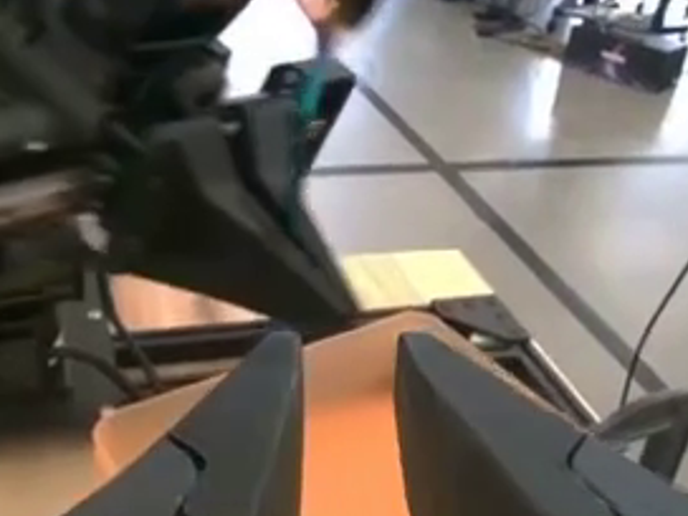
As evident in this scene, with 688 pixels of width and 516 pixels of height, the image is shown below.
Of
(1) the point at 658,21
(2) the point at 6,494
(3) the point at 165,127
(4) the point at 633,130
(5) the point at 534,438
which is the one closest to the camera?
(5) the point at 534,438

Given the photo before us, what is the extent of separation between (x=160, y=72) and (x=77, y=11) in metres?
0.03

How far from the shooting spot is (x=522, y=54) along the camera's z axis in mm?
4391

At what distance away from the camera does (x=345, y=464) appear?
0.55m

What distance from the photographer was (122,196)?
245 mm

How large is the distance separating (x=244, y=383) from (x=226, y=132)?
193 mm

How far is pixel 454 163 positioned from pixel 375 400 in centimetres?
258.8

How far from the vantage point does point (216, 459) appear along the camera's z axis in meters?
0.07

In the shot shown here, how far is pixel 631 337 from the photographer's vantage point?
7.388 ft

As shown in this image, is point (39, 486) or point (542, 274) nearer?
point (39, 486)

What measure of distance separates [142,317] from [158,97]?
1.323ft

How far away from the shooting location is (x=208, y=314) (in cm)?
65.0

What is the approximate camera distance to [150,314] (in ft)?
2.10

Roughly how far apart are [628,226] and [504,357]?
7.661 ft

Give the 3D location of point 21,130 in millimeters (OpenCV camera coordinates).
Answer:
(-86, -34, 212)

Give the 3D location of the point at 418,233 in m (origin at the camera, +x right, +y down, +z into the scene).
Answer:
(0.230, -0.078, 2.608)

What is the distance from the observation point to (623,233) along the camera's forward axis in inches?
108.44

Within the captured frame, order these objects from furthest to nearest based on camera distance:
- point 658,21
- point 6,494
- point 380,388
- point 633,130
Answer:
point 658,21, point 633,130, point 380,388, point 6,494

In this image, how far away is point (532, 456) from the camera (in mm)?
73

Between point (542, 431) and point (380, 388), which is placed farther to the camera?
point (380, 388)

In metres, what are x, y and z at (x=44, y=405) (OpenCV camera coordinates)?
(-0.198, 0.098, 0.532)

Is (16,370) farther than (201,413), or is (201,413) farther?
(16,370)

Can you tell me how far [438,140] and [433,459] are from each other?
127.38 inches
